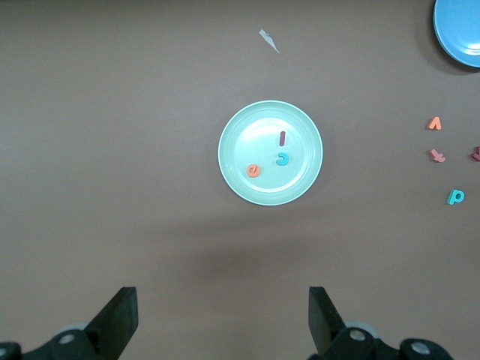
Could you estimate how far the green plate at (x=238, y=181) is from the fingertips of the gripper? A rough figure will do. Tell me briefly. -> Measured from the fingertips, the green plate at (x=238, y=181) is 41 cm away.
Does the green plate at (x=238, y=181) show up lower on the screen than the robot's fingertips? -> No.
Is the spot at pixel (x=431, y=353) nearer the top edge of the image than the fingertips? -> No.
